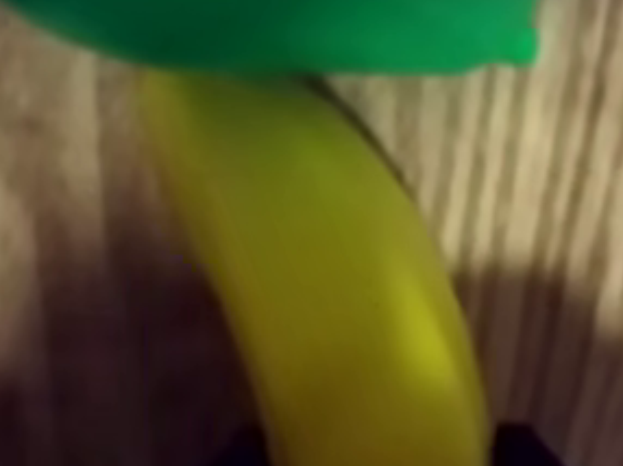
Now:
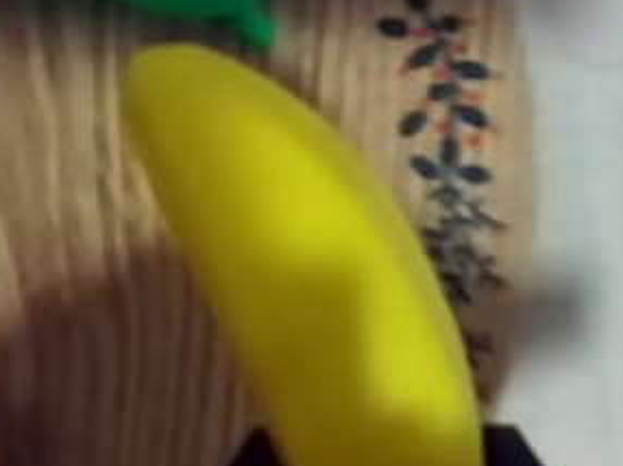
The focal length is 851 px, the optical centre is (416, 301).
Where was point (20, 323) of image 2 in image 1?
[134, 415]
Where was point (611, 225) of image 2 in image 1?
out of view
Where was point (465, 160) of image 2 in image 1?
out of view
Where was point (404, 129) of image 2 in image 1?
out of view
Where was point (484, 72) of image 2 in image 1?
out of view
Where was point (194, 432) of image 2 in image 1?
out of view
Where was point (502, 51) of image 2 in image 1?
out of view
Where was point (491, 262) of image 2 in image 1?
out of view
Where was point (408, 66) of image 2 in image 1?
out of view
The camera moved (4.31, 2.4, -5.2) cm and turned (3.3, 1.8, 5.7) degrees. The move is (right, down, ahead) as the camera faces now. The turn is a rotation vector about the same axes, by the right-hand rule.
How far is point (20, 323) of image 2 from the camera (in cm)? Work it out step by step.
Match in image 1: (134, 415)
Lens distortion: too large to triangulate
Depth ≈ 17.3 cm
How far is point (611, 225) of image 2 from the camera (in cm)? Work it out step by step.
Match in image 1: out of view, so can't triangulate
Depth ≈ 22.1 cm
